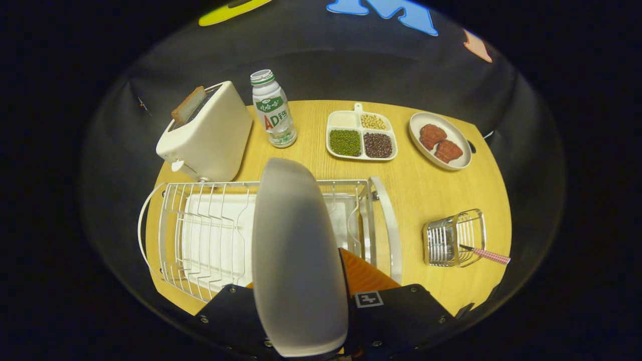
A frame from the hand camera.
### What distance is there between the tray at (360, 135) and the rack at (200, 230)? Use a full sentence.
The Euclidean distance from the tray at (360, 135) to the rack at (200, 230) measures 40.6 centimeters.

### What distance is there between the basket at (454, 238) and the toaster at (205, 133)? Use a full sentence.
The Euclidean distance from the basket at (454, 238) to the toaster at (205, 133) measures 40.3 centimeters.

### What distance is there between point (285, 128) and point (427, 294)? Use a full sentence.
The Euclidean distance from point (285, 128) to point (427, 294) measures 32.4 centimeters.

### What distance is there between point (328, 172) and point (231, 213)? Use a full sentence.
The Euclidean distance from point (328, 172) to point (231, 213) measures 20.5 centimeters.

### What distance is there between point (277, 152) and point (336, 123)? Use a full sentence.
The Euclidean distance from point (277, 152) to point (336, 123) measures 15.1 centimeters.

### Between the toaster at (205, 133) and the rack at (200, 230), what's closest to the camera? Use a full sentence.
Out of the toaster at (205, 133) and the rack at (200, 230), closest to the camera is the toaster.

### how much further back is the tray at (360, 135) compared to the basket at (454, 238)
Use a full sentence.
Along the optical axis, the tray at (360, 135) lies beyond the basket at (454, 238) by 16.7 centimeters.

